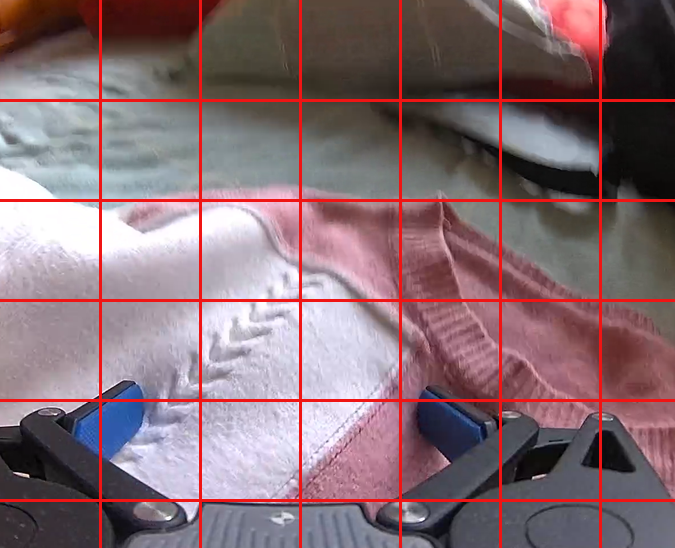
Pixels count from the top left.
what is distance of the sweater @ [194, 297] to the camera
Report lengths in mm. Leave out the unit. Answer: 171
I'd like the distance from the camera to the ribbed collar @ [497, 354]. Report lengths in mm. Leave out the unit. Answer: 158
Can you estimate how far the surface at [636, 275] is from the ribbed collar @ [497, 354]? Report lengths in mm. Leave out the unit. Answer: 137
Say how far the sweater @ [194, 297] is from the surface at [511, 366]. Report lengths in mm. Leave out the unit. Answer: 132
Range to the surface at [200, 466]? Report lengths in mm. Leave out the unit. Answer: 118
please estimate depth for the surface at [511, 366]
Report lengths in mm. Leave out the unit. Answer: 153
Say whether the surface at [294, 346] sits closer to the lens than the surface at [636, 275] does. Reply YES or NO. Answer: YES
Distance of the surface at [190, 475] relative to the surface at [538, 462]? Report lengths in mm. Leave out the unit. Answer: 99
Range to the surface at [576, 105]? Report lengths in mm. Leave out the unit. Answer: 376
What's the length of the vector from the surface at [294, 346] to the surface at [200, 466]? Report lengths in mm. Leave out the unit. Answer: 57
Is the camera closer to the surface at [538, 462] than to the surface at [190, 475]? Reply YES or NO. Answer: YES
